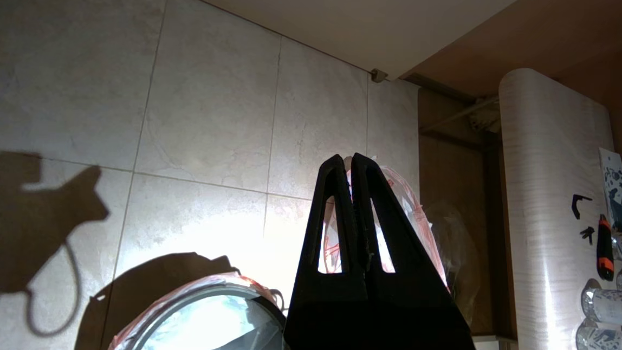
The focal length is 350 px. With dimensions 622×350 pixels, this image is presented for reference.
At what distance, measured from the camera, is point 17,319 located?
625 millimetres

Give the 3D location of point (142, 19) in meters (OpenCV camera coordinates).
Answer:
(-0.416, -0.383, 0.874)

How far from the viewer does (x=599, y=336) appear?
26.87 inches

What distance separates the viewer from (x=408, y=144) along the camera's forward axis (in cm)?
118.4

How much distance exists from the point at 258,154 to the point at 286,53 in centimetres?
33.9

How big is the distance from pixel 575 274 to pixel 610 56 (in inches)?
27.78

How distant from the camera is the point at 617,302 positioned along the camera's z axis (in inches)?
27.40

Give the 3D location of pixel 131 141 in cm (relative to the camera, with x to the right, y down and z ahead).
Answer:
(-40.0, -7.4, 78.8)

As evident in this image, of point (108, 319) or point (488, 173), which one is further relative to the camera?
point (488, 173)

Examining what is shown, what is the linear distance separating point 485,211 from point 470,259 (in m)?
0.283

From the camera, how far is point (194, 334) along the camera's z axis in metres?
0.530

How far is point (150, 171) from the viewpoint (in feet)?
2.595

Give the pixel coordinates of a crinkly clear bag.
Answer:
[458, 238]

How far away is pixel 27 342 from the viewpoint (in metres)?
0.625

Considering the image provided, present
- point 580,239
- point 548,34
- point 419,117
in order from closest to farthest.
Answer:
point 580,239, point 548,34, point 419,117

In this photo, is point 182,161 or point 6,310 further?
point 182,161

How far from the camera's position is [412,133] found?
3.961ft

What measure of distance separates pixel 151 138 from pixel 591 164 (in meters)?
1.077
